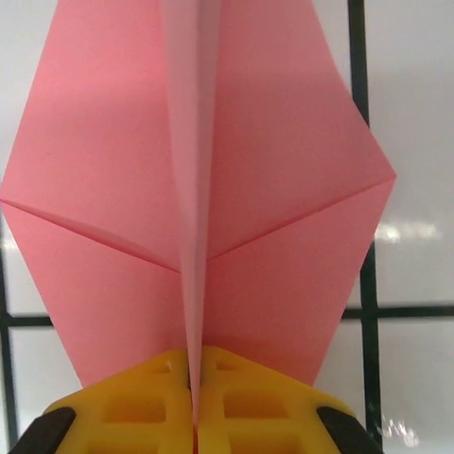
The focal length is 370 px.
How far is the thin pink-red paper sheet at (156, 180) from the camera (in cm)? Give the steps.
Real size: about 9.6 cm
Opposite edges: (16, 137), (368, 245)
Size in pixels = sqrt((368 - 16)^2 + (245 - 137)^2) = 368 px
Depth = focal length * real size / size in pixels = 370 * 9.6 / 368 = 9.7 cm
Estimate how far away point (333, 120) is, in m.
0.091
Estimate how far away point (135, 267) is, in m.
0.096
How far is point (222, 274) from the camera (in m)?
0.093
